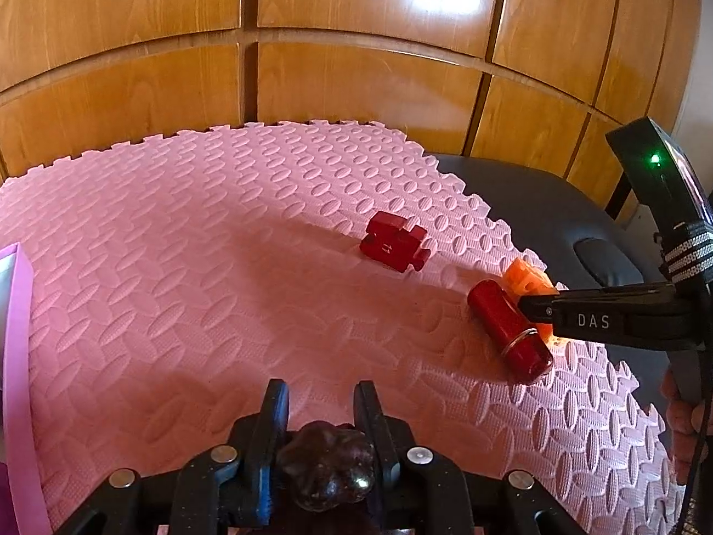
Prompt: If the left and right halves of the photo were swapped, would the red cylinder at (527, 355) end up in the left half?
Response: yes

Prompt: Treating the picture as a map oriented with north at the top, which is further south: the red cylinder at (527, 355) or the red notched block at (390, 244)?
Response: the red cylinder

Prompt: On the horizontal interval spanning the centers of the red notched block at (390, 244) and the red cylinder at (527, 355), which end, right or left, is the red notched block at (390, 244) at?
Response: left

